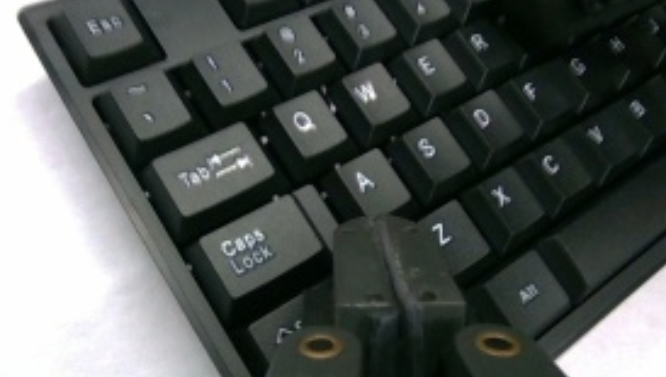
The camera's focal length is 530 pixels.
1. Please tell me the depth of pixel (x=20, y=224) as seen from the camera. I need it in centimetres.
11.3
2. Estimate the camera's range to pixel (x=168, y=375). I need it in centimetres.
10.7
3. what's the gap in depth from pixel (x=501, y=346) to pixel (x=52, y=205)
I need it in centimetres.
5.0
4. So how far is pixel (x=52, y=205) from pixel (x=168, y=375)? I need it in centimetres.
4.6
5. Could you estimate how far pixel (x=421, y=195) is from the camera? I need it in centimetres.
12.2
6. What depth does the camera see pixel (x=125, y=237) at? I need it in centimetres.
11.8
